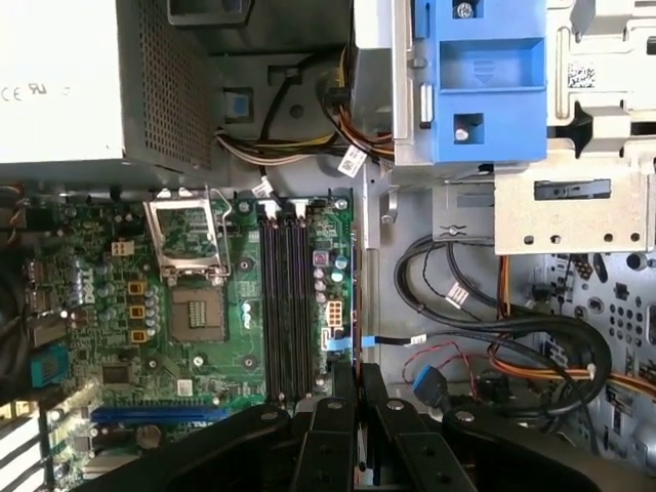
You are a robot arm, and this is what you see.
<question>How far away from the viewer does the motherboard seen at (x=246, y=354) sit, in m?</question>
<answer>0.31</answer>
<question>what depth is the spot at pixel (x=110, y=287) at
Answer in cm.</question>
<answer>31</answer>
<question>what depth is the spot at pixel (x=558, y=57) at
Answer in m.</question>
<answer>0.15</answer>
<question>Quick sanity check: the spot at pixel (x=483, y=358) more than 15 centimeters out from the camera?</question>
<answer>yes</answer>
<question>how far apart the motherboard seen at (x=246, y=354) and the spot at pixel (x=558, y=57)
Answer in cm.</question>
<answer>27</answer>
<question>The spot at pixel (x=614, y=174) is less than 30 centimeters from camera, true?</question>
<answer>yes</answer>
